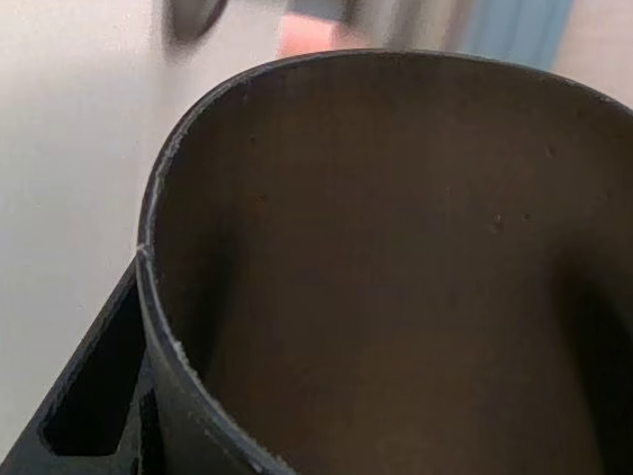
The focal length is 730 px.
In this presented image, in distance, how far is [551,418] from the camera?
0.13 meters

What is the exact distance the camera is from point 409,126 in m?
0.13

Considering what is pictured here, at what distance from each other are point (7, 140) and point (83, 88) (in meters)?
0.02

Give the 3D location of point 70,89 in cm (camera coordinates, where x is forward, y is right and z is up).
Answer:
(14.8, -4.9, 3.0)

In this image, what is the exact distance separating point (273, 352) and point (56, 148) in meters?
0.06

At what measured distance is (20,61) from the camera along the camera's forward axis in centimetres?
14.0

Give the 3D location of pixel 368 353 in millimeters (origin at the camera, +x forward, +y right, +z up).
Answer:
(148, 10, -24)

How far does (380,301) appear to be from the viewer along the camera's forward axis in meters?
0.14

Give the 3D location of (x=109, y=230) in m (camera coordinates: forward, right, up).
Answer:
(0.169, -0.047, 0.002)

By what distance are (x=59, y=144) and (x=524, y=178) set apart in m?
0.09

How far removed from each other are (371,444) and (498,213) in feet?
0.18

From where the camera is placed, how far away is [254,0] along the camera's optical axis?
17.8 cm

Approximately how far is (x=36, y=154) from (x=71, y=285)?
0.108ft

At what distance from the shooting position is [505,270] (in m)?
0.14

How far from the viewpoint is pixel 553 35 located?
3.981 feet

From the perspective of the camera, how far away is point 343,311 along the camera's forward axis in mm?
146

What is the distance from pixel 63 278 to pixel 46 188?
0.074 ft

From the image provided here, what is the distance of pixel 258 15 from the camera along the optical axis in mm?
182
